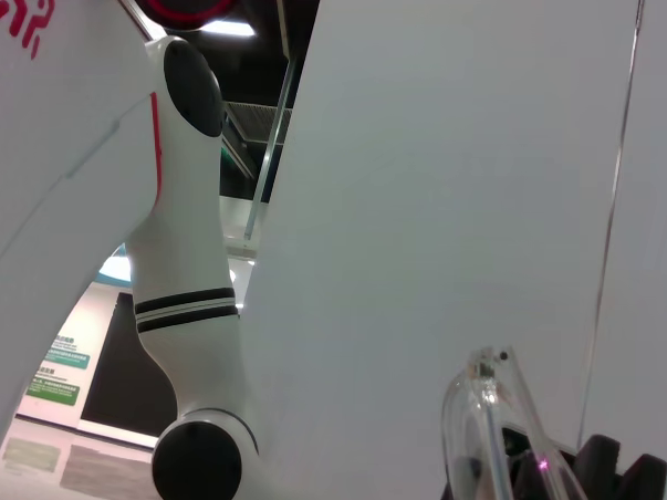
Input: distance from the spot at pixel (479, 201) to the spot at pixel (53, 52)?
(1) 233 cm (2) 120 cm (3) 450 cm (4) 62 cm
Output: 4
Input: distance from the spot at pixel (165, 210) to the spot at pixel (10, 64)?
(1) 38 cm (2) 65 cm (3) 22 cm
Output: 3
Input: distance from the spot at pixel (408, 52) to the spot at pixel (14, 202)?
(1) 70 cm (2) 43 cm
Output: 1
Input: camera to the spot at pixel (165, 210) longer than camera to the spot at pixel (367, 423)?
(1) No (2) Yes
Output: 1
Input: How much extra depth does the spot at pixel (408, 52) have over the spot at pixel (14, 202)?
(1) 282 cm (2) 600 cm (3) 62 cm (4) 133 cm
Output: 3
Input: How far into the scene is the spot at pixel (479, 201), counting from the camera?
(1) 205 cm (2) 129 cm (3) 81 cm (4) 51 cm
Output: 3
